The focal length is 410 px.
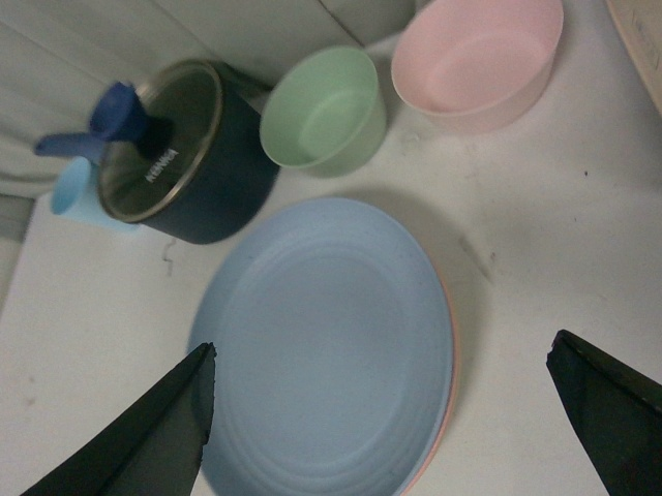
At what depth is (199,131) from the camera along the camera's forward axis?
348 mm

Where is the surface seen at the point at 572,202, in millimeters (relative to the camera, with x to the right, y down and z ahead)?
(153, -32, 259)

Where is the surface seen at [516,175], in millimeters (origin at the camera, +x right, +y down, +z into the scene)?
(129, -54, 285)

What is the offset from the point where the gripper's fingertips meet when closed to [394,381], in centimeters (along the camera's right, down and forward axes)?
(3.4, 6.4, 17.5)

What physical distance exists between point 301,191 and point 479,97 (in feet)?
0.560

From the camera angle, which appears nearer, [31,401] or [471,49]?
[471,49]

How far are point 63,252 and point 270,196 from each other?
384mm

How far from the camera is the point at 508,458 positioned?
23.5 centimetres

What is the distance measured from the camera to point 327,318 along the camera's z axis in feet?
1.056

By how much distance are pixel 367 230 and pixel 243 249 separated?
116 mm

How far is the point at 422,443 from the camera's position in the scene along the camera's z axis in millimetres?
235

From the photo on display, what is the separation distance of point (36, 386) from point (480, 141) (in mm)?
598

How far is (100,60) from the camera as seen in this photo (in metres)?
0.389

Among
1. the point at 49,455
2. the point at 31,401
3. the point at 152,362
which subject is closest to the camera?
the point at 152,362

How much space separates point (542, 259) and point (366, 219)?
0.400 feet

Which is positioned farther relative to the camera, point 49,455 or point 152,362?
point 49,455

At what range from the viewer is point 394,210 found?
328 millimetres

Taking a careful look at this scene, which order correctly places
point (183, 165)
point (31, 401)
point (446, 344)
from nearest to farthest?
point (446, 344)
point (183, 165)
point (31, 401)

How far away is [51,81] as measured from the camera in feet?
1.357

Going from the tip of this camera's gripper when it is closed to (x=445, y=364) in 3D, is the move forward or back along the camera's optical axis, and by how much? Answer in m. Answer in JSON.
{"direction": "forward", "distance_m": 0.139}

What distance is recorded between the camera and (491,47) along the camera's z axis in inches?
12.50

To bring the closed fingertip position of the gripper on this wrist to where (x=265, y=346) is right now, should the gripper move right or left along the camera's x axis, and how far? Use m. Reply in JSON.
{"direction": "left", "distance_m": 0.063}

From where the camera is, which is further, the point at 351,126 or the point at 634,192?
the point at 351,126

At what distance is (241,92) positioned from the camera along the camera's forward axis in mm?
433

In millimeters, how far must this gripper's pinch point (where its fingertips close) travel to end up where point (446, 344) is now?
156

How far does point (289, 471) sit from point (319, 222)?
0.187 metres

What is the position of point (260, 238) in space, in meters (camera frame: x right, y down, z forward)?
(-0.062, -0.013, 0.359)
